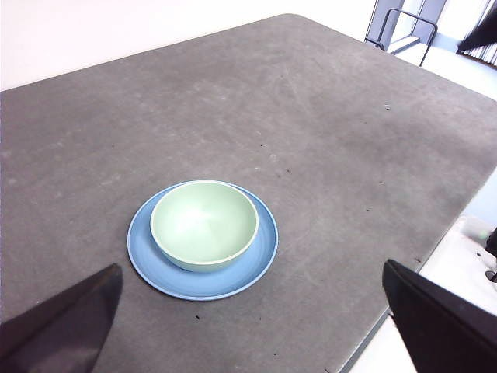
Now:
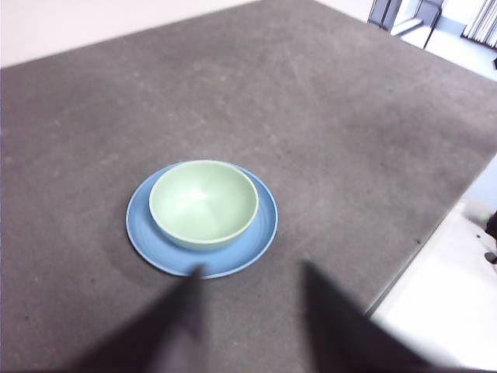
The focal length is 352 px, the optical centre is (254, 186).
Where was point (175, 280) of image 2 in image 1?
[175, 302]
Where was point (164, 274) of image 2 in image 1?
[165, 296]
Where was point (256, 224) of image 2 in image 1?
[257, 244]
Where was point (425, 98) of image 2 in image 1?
[423, 116]
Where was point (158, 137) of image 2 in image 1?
[159, 157]
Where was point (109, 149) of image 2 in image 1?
[110, 170]
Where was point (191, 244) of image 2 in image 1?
[192, 265]
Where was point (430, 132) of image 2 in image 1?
[428, 150]
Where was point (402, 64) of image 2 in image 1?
[399, 82]
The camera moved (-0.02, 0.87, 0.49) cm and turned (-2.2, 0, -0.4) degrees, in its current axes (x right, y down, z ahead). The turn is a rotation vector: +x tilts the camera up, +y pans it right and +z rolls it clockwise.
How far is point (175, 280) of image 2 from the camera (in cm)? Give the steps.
Match in image 1: (175, 302)
Lens distortion: small
Corrected for the turn = (175, 302) rotated by (2.2, 0, 0.4) degrees = (175, 287)
Shift in y = 287 - 280 = 7 px, too small to triangulate
Depth by eye ≈ 43.2 cm
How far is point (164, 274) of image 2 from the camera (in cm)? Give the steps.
Match in image 1: (165, 296)
Lens distortion: small
Corrected for the turn = (165, 296) rotated by (2.2, 0, 0.4) degrees = (165, 281)
Shift in y = 281 - 274 = 7 px, too small to triangulate
Depth by eye ≈ 43.6 cm
